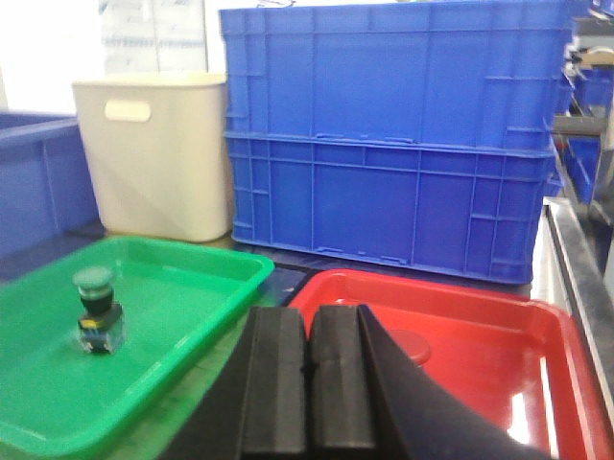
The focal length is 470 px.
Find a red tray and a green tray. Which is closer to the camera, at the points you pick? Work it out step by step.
Red tray: pixel (506, 352), depth ≈ 45.2 cm
Green tray: pixel (69, 400), depth ≈ 39.6 cm
Comparison: 39.6 < 45.2
Closer to the camera: green tray
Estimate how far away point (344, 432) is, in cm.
7.5
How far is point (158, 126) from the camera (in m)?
0.658
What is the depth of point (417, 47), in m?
0.540
